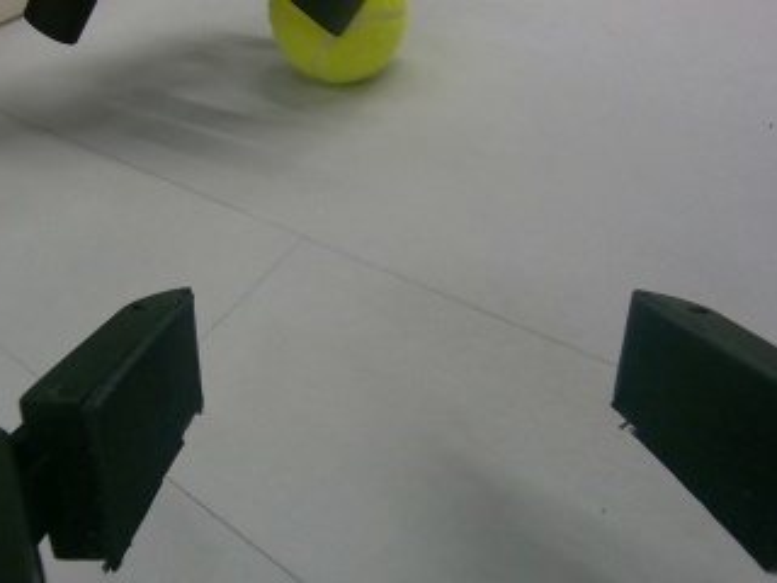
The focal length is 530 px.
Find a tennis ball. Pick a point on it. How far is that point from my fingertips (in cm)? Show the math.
Where the fingertips would meet: pixel (400, 321), depth: about 11.2 cm
Tennis ball: pixel (346, 57), depth: about 24.2 cm
Forward = object depth - fingertip depth = 24.2 - 11.2 = 13.0 cm
Right of the fingertips: about -1.5 cm
Down from the fingertips: about -11.4 cm
Straight-line distance = sqrt(forward^2 + right^2 + down^2) = sqrt(13.0^2 + (-1.5)^2 + (-11.4)^2) = 17.4 cm
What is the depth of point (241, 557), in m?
0.126
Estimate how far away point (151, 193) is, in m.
0.225
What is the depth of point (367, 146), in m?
0.233
